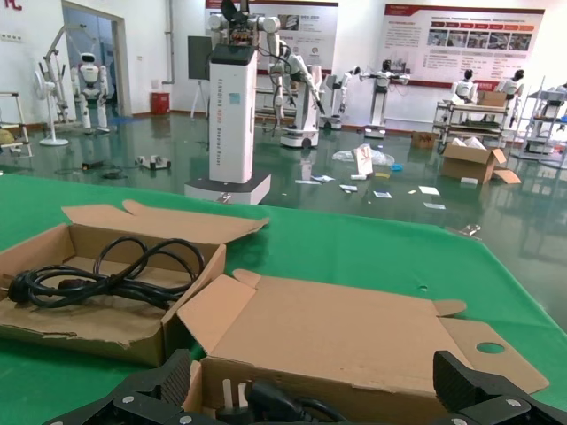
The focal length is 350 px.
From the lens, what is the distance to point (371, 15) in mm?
6266

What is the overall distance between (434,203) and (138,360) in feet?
11.580

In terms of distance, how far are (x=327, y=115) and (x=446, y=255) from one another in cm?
677.6

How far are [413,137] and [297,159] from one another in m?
2.815

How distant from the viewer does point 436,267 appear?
0.580 meters

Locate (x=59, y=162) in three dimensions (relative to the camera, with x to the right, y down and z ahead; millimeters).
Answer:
(-2542, -589, 3873)

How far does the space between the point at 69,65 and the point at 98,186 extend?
5.417 metres

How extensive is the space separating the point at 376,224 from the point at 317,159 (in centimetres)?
420.5

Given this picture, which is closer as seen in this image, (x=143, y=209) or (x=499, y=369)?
(x=499, y=369)

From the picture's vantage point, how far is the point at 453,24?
594.5 centimetres

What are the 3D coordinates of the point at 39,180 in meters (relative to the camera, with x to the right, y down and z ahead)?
(-0.606, -0.085, 0.846)

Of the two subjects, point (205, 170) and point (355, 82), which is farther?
point (355, 82)

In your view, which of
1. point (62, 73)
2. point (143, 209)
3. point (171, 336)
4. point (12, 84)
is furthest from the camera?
point (62, 73)

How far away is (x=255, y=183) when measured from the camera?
2698mm

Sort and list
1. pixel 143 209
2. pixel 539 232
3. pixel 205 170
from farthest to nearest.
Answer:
pixel 205 170 → pixel 539 232 → pixel 143 209

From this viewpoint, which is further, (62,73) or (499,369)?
(62,73)

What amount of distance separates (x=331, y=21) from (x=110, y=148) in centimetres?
460.8

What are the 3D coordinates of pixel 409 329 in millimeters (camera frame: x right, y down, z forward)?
(137, 127, 380)

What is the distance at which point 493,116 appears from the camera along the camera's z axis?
5.760 m

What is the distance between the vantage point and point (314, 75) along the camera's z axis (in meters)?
5.420

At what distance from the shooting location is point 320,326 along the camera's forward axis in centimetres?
36.8

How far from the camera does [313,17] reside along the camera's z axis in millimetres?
6521

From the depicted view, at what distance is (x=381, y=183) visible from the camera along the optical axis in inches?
156.69
